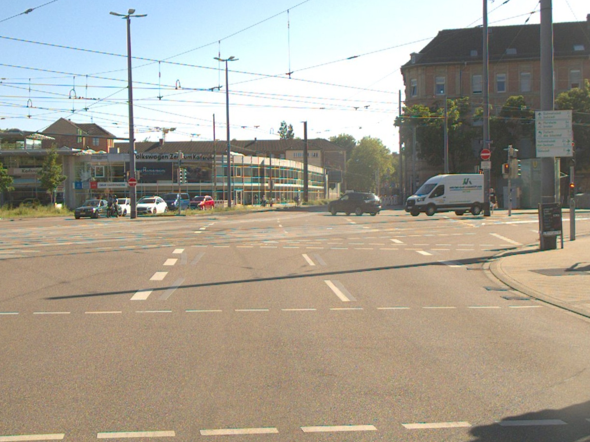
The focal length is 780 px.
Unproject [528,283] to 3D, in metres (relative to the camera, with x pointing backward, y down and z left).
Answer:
(-14.78, 1.09, -4.29)

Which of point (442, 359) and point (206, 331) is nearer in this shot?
point (442, 359)

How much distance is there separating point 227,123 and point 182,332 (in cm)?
6793

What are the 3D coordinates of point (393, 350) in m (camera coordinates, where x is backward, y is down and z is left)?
(-8.16, 1.27, -1.01)

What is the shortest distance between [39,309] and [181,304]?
2.04 metres

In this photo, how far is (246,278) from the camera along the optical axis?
15.4 metres

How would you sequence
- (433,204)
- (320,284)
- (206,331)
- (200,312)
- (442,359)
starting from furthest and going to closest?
(433,204), (320,284), (200,312), (206,331), (442,359)

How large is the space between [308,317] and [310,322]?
1.46 ft

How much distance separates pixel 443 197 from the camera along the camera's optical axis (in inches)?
2102

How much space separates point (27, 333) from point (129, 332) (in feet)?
3.92

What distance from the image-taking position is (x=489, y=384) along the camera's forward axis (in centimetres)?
673

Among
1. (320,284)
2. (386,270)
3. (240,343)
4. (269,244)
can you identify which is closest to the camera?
(240,343)

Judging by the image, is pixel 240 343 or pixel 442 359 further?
pixel 240 343

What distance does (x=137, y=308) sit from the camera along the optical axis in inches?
445

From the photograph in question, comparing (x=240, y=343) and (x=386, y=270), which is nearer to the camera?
(x=240, y=343)

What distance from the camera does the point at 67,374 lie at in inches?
269

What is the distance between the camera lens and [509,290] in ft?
45.9

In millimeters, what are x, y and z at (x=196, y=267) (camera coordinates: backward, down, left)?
(-17383, 994, 2196)

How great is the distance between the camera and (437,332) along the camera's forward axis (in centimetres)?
947

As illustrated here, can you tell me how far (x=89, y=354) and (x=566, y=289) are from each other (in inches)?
353

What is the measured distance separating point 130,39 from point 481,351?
163ft

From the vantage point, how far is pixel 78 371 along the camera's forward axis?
6942mm

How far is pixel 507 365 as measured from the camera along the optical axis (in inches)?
298
